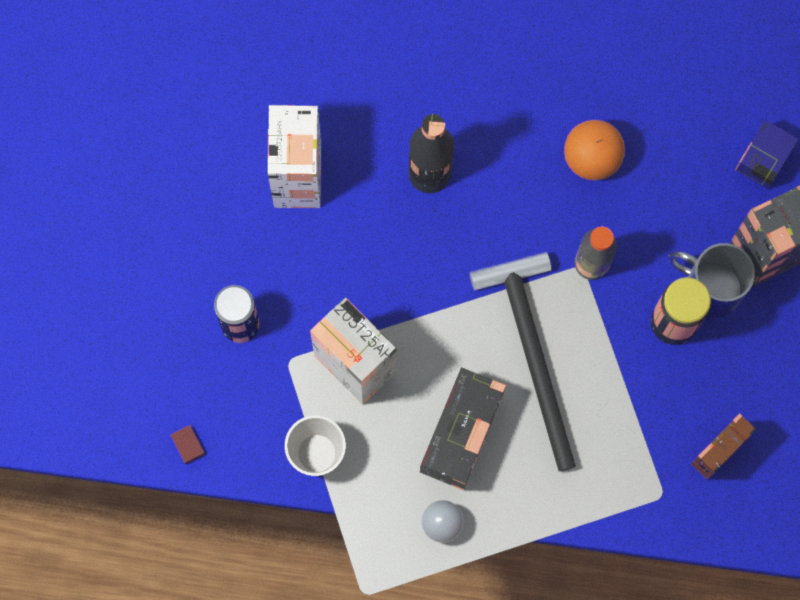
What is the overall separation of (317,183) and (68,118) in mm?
400

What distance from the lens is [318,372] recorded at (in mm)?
3043

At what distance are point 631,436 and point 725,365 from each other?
165mm

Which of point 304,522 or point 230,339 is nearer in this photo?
point 230,339

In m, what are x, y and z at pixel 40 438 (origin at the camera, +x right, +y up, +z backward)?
(-0.491, -0.189, -3.023)

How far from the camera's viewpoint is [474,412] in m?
2.960

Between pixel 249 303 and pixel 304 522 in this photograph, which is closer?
pixel 249 303

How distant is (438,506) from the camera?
2954 mm

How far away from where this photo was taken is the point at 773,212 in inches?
114.14

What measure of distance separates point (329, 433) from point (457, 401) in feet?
0.594

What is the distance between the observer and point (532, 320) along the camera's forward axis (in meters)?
3.040

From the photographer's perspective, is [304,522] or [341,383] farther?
[304,522]

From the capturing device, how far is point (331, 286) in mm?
3071

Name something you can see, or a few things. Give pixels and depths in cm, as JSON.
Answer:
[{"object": "box", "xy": [766, 154], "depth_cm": 307.1}, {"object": "bottle", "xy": [595, 253], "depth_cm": 295.8}]

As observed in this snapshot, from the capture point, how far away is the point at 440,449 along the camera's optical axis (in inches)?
116.12

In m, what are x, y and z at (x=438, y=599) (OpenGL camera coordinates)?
(0.062, -0.484, -3.574)

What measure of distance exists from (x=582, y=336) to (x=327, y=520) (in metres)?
0.726

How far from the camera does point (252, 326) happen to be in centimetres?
299.1
